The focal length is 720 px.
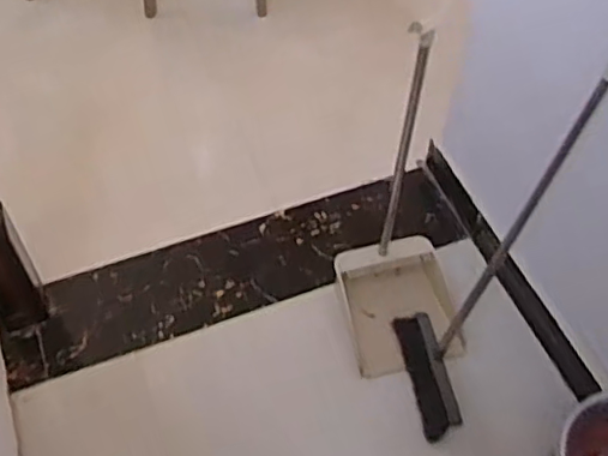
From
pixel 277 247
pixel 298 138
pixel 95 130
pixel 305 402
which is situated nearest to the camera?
pixel 305 402

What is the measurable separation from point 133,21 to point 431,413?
4.575 feet

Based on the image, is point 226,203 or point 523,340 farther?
point 226,203

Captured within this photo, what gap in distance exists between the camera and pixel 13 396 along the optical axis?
134.4 centimetres

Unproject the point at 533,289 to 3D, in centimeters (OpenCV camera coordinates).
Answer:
(44.9, 12.1, 144.4)

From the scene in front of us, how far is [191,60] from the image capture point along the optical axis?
6.634 feet

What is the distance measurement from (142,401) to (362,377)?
0.427m

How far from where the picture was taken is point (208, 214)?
1645mm

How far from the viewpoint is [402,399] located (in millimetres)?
1393

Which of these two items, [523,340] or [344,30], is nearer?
[523,340]

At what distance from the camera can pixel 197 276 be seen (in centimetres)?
153.8

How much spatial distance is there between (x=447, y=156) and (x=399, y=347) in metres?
0.447

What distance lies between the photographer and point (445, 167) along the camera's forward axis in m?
1.637

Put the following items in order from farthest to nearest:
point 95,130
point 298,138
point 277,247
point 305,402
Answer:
point 95,130
point 298,138
point 277,247
point 305,402

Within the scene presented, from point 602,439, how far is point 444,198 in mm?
646

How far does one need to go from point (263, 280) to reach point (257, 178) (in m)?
0.316

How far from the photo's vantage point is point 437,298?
1.494 metres

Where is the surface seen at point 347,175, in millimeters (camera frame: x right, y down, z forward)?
(103, -126, 1737)

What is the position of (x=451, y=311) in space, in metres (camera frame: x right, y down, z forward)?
(0.298, 0.168, 1.481)

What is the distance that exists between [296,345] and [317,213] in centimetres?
33.4

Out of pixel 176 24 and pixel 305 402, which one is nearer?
pixel 305 402

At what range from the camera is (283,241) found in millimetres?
1594

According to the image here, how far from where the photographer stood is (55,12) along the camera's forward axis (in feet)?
6.839
